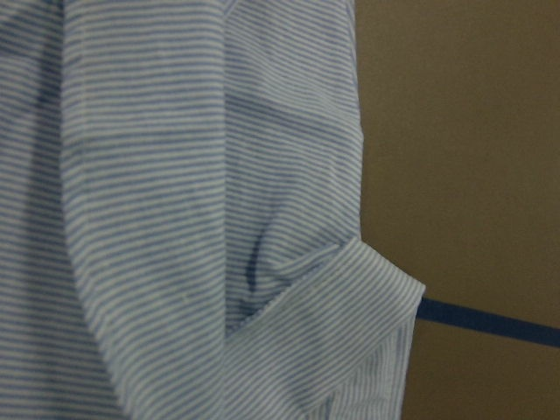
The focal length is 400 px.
**What is the range offset of the surface at <395, 138> behind the surface at <224, 326>?**
approx. 43 mm

**If you stretched a string from the surface at <5, 151> straight to the surface at <224, 326>, how long would it be?**
approx. 92 mm

**Compare the surface at <5, 151> with the surface at <444, 33>: which one is closer to the camera?**
the surface at <5, 151>

**For this image, determine the depth of the surface at <275, 408>.**
approx. 155 mm

**what is distance of the surface at <290, 372> to the camera**
approx. 159 mm

